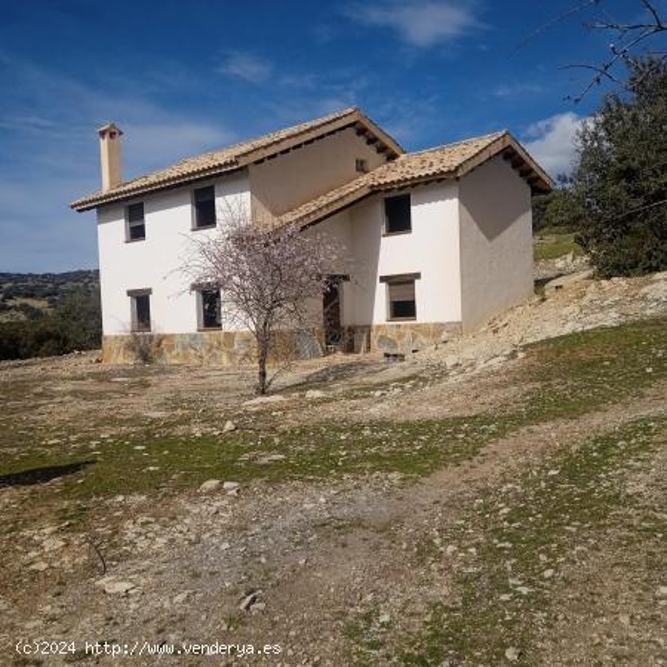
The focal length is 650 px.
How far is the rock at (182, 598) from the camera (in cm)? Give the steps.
Endpoints: (172, 602), (192, 592)
True size ≈ 15.1 cm
Apparent size = √((192 − 172)² + (602 − 592)²) = 22 px
Distance = focal length × true size / apparent size = 650 × 15.1 / 22 = 446.1 cm
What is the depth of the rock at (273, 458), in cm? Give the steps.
Endpoints: (257, 462), (285, 455)
True size ≈ 34.4 cm
Apparent size = √((285 − 257)² + (462 − 455)²) = 29 px
Distance = focal length × true size / apparent size = 650 × 34.4 / 29 = 771.0 cm
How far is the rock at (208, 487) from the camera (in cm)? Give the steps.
Endpoints: (198, 488), (221, 484)
True size ≈ 24.2 cm
Apparent size = √((221 − 198)² + (488 − 484)²) = 23 px
Distance = focal length × true size / apparent size = 650 × 24.2 / 23 = 683.9 cm
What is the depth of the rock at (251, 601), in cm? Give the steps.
Endpoints: (260, 589), (240, 610)
True size ≈ 18.5 cm
Apparent size = √((260 − 240)² + (610 − 589)²) = 29 px
Distance = focal length × true size / apparent size = 650 × 18.5 / 29 = 414.7 cm
